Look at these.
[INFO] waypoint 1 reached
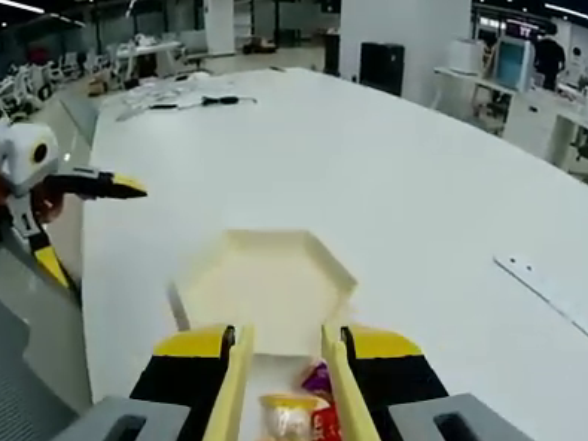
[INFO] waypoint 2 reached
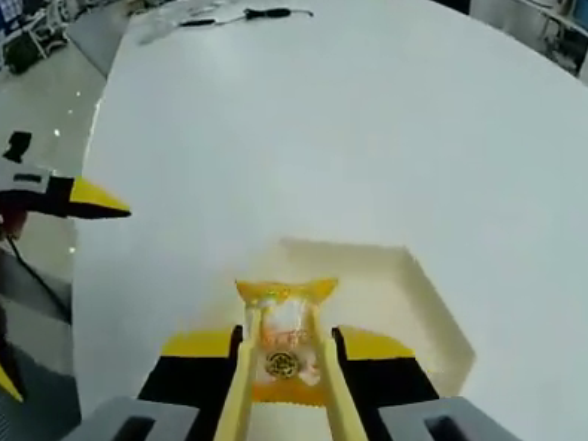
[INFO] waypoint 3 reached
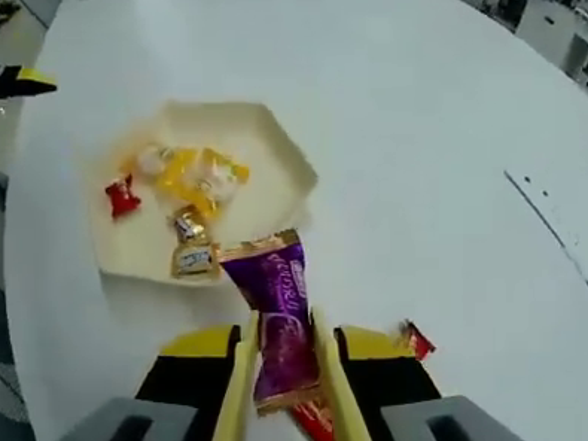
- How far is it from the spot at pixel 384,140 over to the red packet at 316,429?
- About 30.0 centimeters
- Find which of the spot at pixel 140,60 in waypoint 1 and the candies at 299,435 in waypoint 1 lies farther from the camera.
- The spot at pixel 140,60 in waypoint 1
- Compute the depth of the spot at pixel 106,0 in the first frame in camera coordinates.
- About 443.3 centimeters
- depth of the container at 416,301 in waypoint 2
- About 25.1 centimeters
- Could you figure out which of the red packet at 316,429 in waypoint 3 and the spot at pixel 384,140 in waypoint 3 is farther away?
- The spot at pixel 384,140 in waypoint 3
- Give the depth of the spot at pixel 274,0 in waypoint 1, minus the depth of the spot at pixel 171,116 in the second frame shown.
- 454.5 centimeters
